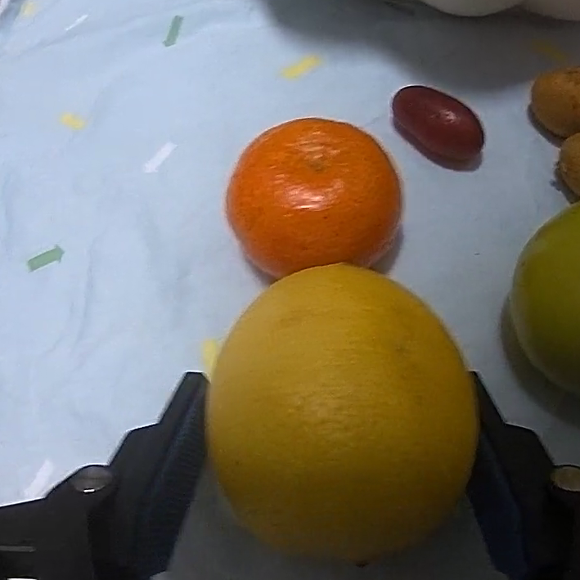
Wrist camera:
1. If an editor dragged the two together until they overlapped, respecting occlusion by depth, which of the round yellow fruit at pixel (342, 397) or the reddish date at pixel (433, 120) would get covered?
the reddish date
2. Suppose we store range-from-camera for the round yellow fruit at pixel (342, 397) and the reddish date. Which gets the maximum of the two ranges, the reddish date or the round yellow fruit at pixel (342, 397)?
the reddish date
3. If the reddish date tows the round yellow fruit at pixel (342, 397) behind it, which way is the pair heading in the image, right or left?
right
4. To slide the light blue cloth at pixel (74, 272) to the nearest side edge of the photo, which way should it move, right or left?
left
5. Does the reddish date fall inside the left half of the frame?
no
